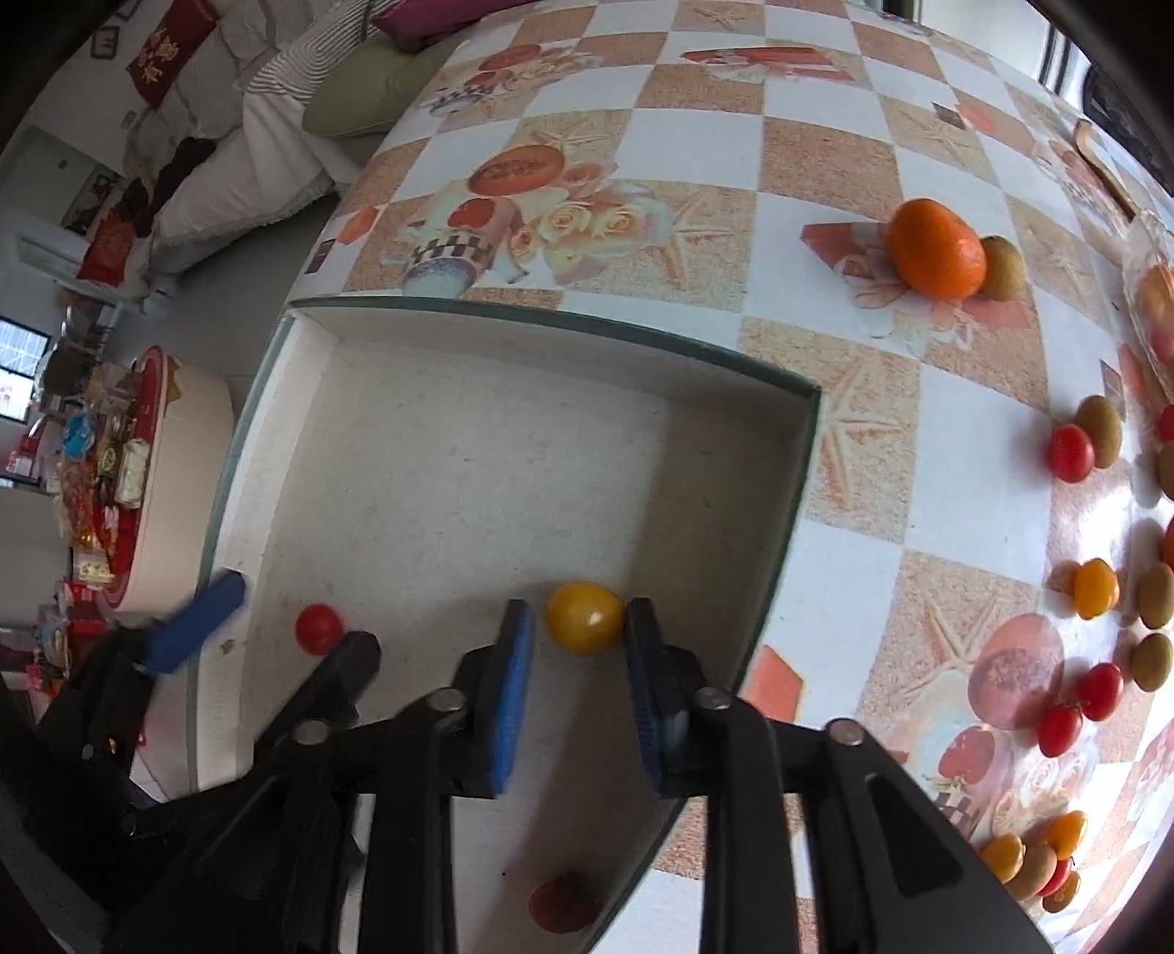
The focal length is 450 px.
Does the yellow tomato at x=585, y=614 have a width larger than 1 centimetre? Yes
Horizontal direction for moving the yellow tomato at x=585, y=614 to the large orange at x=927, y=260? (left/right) right
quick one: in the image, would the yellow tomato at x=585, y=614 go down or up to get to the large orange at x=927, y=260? up
